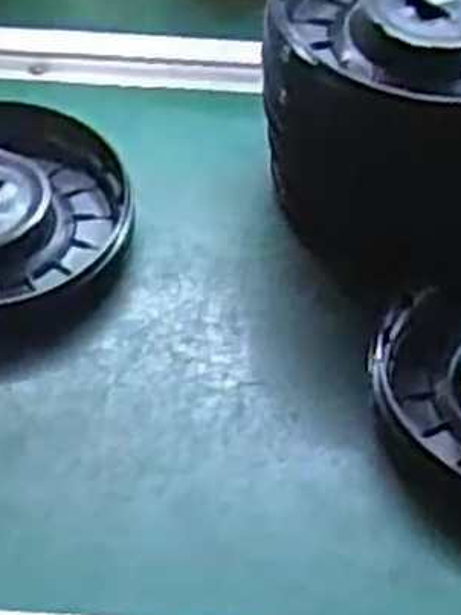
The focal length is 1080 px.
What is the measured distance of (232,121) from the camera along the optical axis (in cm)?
60.2

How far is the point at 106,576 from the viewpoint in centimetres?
43.9

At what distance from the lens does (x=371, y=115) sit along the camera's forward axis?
504 millimetres

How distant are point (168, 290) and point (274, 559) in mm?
148

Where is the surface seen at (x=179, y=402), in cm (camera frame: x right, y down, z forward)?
(-2.3, 4.4, 49.2)

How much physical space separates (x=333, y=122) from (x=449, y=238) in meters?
0.077

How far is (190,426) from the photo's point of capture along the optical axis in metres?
0.485

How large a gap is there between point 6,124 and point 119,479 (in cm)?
20.1

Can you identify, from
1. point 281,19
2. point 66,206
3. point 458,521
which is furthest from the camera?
point 66,206

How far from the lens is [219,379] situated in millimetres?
498

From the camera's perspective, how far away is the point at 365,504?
461mm

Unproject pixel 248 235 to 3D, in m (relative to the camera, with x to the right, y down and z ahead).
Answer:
(0.009, -0.036, 0.551)

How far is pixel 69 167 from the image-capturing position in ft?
1.811

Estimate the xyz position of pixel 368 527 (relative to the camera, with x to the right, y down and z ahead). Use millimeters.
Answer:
(59, 94, 454)

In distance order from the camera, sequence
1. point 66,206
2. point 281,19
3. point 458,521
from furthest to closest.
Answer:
point 66,206, point 281,19, point 458,521

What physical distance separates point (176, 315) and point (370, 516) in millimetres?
135

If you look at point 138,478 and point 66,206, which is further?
point 66,206

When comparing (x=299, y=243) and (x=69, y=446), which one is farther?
(x=299, y=243)

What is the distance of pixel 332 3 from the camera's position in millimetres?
524

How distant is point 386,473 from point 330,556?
0.048 metres

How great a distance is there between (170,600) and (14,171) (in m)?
0.232

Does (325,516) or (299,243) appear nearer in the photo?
(325,516)

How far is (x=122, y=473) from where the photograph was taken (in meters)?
0.471
